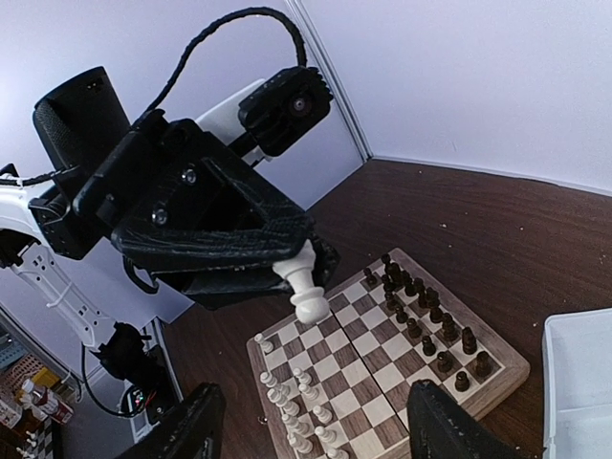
Q1. Under 49 centimetres from my fingertips to the board at pixel 360,356? True or false?
A1. true

Q2. distance left right from fingers to the white tray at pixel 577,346? (Unit: centimeters)
A2. right by 29.4 centimetres

Q3. What's the distance from my viewpoint to the white tray? (Unit: centimeters)
A3. 25.9 centimetres

